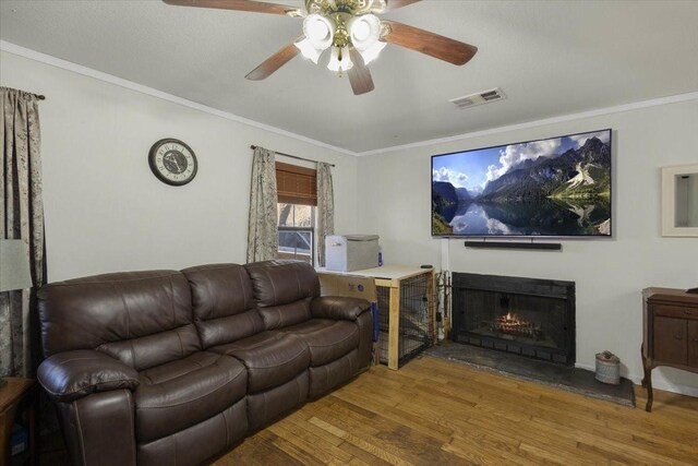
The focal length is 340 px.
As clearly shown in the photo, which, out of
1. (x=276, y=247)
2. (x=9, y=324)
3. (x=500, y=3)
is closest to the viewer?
(x=500, y=3)

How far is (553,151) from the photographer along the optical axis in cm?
330

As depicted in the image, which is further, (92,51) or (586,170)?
(586,170)

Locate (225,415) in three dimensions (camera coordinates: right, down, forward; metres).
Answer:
(-0.71, 1.05, 1.96)

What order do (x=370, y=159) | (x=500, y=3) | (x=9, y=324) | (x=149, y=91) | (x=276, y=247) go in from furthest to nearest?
1. (x=370, y=159)
2. (x=276, y=247)
3. (x=149, y=91)
4. (x=9, y=324)
5. (x=500, y=3)

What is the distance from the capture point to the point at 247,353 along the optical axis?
2189 mm

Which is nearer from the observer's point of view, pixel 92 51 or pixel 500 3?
pixel 500 3

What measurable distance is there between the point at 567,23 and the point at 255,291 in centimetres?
277

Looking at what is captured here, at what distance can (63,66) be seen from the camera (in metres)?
2.30

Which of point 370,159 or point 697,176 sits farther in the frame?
point 370,159

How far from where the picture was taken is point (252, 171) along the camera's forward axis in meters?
3.46

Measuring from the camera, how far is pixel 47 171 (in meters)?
2.25

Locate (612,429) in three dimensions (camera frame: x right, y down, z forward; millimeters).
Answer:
(1762, 1313, 2275)

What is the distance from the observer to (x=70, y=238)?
2.33m

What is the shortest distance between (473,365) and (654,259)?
180cm

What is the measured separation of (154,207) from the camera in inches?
109

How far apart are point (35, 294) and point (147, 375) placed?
3.06ft

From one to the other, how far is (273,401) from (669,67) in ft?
11.4

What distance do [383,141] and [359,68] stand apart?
2.56 m

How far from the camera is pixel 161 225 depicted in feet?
9.23

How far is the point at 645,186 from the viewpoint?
294 cm

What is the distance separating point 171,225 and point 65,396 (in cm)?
162

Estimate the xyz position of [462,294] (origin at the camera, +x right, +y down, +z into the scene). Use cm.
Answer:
(133, 71, 396)
